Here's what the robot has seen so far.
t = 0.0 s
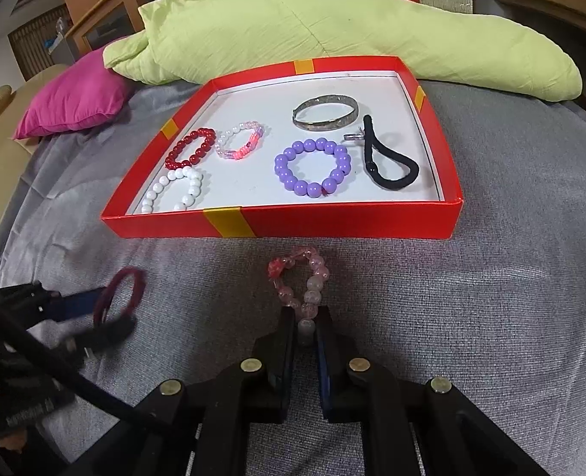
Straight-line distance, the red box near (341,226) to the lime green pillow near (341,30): 11.7 in.
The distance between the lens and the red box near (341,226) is 5.5 in.
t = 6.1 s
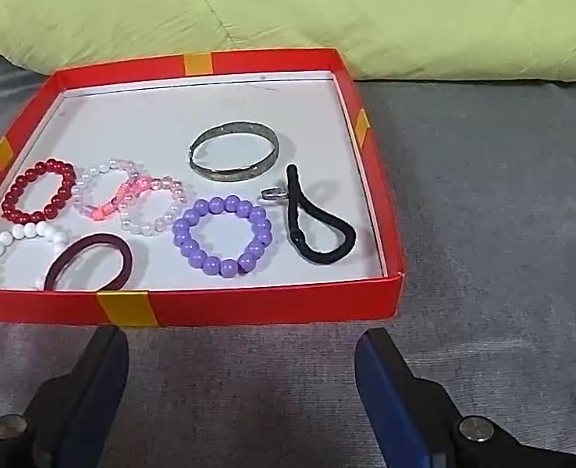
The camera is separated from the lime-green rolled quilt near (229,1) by 15.5 in.
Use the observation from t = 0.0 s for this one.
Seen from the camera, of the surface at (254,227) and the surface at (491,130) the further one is the surface at (491,130).
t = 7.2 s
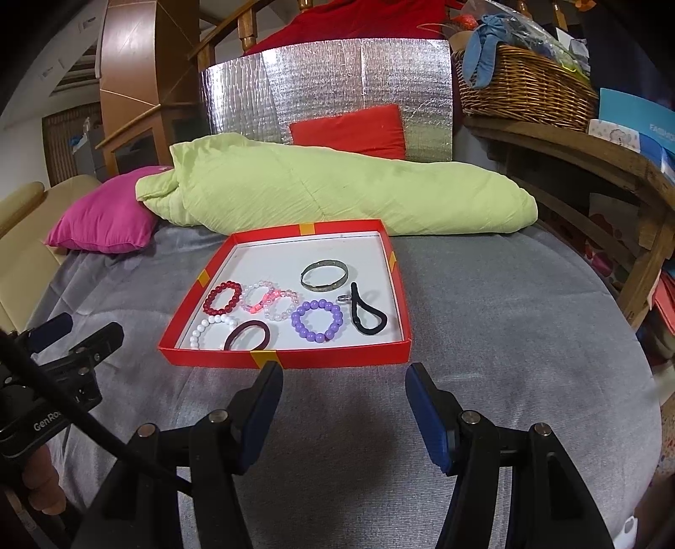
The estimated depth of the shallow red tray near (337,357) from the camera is 8.7 in.
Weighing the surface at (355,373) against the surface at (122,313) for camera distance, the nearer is the surface at (355,373).
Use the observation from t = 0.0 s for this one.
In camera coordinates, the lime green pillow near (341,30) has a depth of 10.3 in.
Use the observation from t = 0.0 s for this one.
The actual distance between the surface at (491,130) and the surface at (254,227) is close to 9.5 in.
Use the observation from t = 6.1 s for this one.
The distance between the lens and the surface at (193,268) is 10.0 in.
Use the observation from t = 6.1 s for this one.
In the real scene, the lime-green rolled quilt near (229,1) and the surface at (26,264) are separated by 11.3 in, point to point.
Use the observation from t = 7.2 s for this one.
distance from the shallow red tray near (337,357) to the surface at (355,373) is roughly 0.9 in
